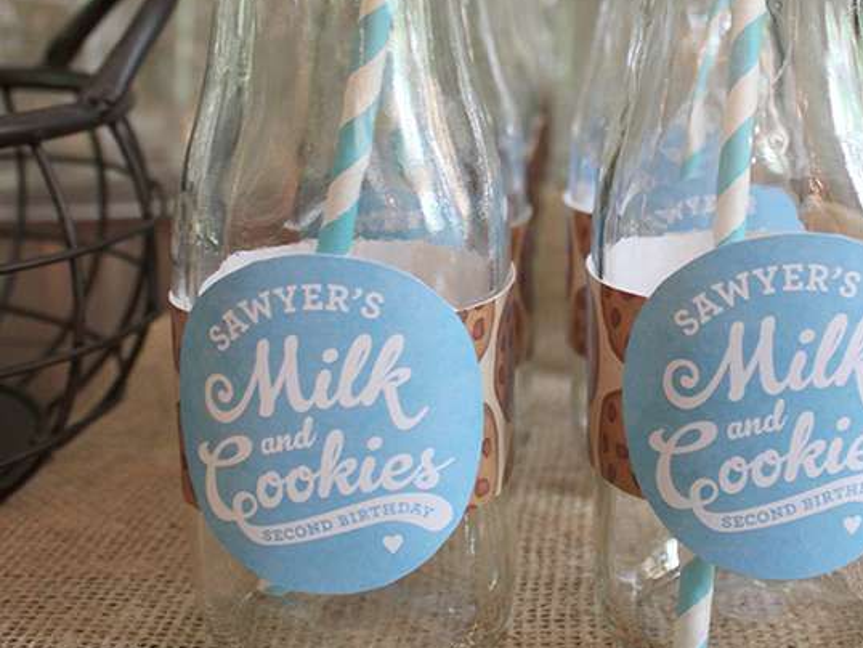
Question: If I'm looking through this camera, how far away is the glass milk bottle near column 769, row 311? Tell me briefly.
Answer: Estimated at 284 mm.

